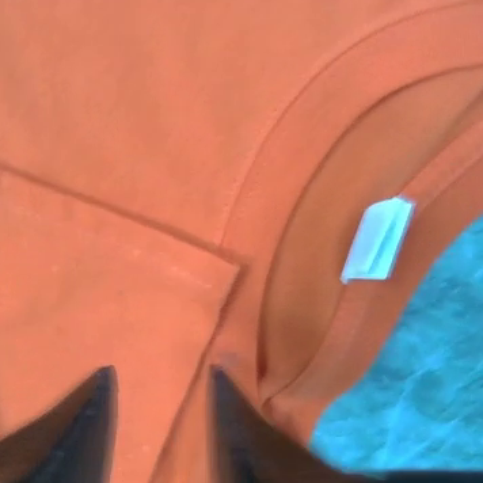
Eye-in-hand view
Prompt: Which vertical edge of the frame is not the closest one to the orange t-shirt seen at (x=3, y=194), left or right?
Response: Right

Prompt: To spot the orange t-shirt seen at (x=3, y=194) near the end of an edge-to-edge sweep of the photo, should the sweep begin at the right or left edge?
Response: Right

